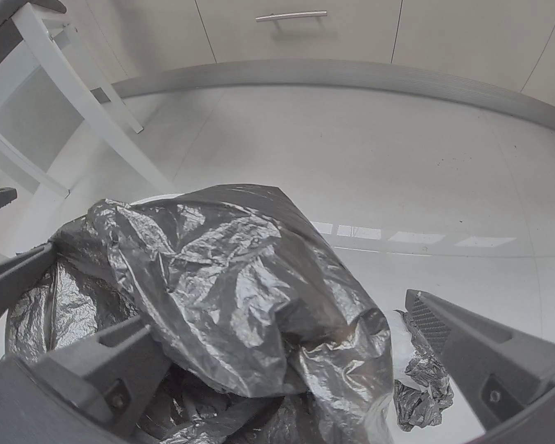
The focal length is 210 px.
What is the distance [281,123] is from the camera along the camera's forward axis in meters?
0.48

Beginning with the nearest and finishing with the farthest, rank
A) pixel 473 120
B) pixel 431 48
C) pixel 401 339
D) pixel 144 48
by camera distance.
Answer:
pixel 401 339
pixel 431 48
pixel 473 120
pixel 144 48

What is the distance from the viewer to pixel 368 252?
0.34 m

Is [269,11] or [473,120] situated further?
[473,120]

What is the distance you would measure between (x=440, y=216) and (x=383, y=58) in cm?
36.9

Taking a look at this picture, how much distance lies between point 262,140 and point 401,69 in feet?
1.32

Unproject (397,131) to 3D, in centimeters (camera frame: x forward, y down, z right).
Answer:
(41.8, -20.5, 27.9)

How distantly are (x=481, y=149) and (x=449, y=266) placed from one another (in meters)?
0.32

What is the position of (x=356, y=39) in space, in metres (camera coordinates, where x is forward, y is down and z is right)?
(0.336, -0.389, 0.165)

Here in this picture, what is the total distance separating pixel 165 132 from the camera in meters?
0.56

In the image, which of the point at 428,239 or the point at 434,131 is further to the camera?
the point at 434,131

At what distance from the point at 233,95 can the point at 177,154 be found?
0.817 feet

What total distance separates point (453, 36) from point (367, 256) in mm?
491

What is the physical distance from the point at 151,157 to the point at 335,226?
1.667 ft

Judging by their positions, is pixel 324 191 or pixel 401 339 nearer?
pixel 401 339

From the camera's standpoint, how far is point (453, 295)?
277 millimetres

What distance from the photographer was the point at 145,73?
1.771 ft

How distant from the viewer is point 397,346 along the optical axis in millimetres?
213

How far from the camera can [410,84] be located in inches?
17.03

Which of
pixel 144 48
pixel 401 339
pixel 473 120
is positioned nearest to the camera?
pixel 401 339

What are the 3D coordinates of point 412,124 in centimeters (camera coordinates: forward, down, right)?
(41.9, -22.9, 32.7)

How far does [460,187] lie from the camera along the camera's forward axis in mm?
339

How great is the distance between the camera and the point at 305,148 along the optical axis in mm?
442
